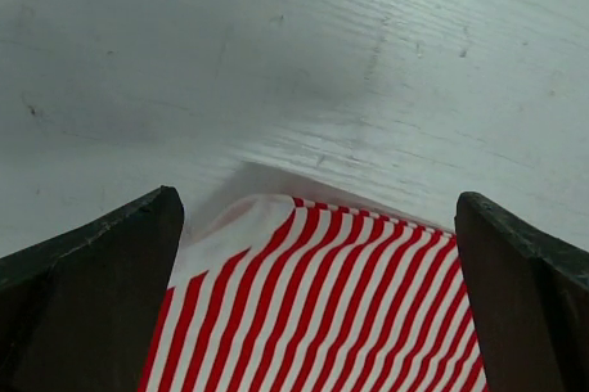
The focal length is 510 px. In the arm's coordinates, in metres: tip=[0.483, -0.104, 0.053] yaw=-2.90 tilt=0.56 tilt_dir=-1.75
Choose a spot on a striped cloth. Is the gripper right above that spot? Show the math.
Striped cloth: pixel (324, 334)
Spot straight below the gripper: (294, 156)
Error right in the picture ≈ 0.010 m
Error up in the picture ≈ -0.087 m
Picture right, in the arm's axes = (cos(yaw), sin(yaw)) = (cos(-2.90), sin(-2.90)) = (-0.971, -0.239)
Picture up, in the arm's axes = (-sin(yaw), cos(yaw)) = (0.239, -0.971)
Move = error right * picture right + error up * picture up = 0.010 * (-0.971, -0.239) + (-0.087) * (0.239, -0.971) = (-0.031, 0.082) m
Goal = tip + move = (0.483, -0.104) + (-0.031, 0.082) = (0.452, -0.022) m
Length of the move = sqrt((-0.031)^2 + 0.082^2) = 0.088 m
Lined up (within 0.02 m)? 0.088 >= 0.02, so no
